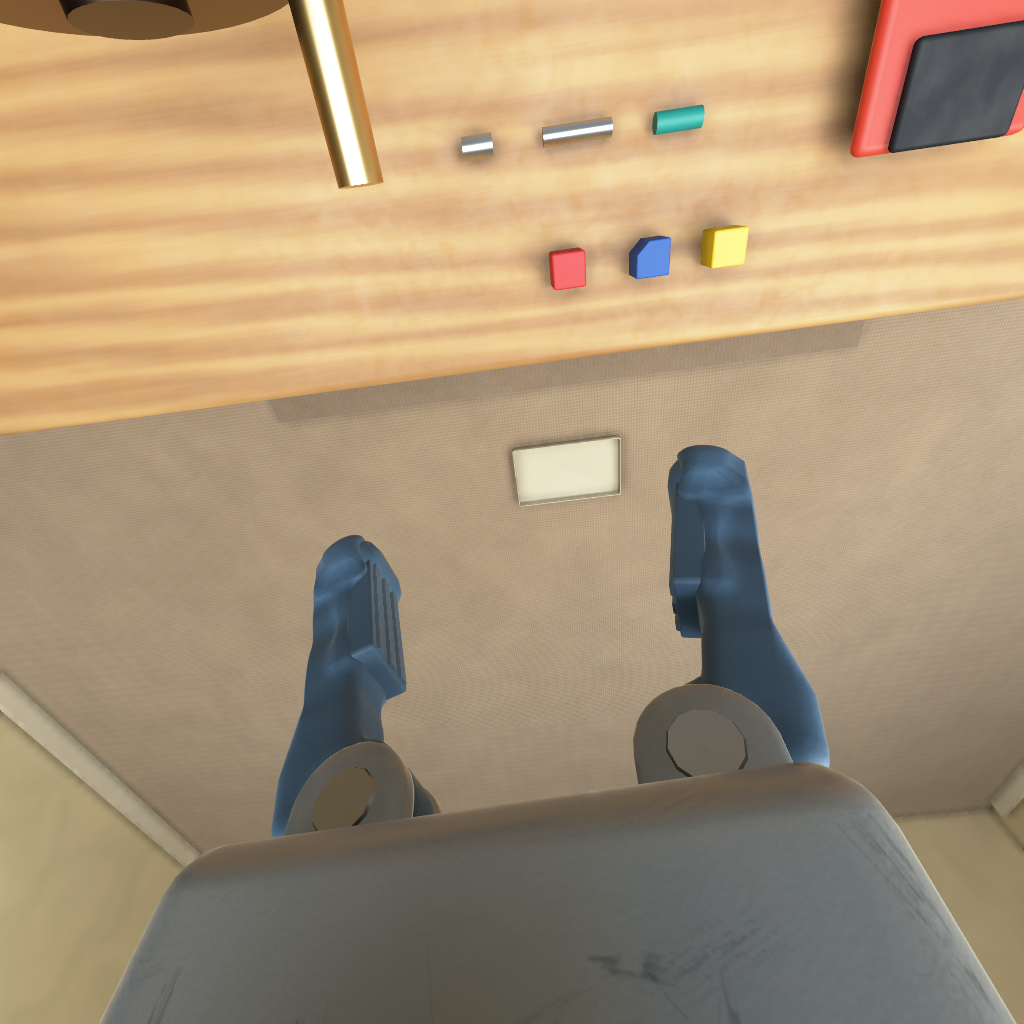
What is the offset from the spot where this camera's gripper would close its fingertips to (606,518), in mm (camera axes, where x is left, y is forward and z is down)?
(-348, 1643, 21)

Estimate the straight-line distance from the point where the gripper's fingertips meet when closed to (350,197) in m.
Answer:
0.600

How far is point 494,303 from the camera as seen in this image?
2.040 ft

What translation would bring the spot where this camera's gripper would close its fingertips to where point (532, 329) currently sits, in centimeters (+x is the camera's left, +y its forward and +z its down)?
(-2.5, 51.8, -25.0)

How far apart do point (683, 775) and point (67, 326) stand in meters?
0.868

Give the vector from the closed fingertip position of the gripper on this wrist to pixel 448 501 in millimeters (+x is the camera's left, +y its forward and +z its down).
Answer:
(230, 1581, -41)

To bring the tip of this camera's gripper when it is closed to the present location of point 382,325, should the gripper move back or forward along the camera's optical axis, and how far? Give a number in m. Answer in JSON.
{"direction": "forward", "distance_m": 0.509}

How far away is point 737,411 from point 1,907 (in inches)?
141.34

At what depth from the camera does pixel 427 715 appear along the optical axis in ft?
7.819

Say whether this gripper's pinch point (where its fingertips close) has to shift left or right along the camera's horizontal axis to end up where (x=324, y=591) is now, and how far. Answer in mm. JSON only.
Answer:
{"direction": "left", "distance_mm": 47}

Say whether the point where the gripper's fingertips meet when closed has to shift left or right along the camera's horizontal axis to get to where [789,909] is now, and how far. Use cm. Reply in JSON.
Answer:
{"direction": "right", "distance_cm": 1.7}

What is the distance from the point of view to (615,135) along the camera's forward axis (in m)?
0.531

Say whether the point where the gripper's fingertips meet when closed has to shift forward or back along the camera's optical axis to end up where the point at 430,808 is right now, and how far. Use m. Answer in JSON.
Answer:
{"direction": "back", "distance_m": 0.049}

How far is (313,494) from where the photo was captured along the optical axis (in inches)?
65.76

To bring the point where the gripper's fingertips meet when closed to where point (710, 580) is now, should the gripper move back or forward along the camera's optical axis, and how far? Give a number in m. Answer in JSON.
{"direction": "back", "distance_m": 0.043}

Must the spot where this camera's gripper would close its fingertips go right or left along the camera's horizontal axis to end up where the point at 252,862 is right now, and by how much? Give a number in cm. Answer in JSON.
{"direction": "left", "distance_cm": 3.0}

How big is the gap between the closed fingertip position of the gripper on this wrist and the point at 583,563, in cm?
179.0

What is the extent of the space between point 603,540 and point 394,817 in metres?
1.796

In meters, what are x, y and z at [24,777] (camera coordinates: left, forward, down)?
(2.241, 2.187, 1.221)

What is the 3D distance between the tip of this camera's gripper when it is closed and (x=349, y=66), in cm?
34.0
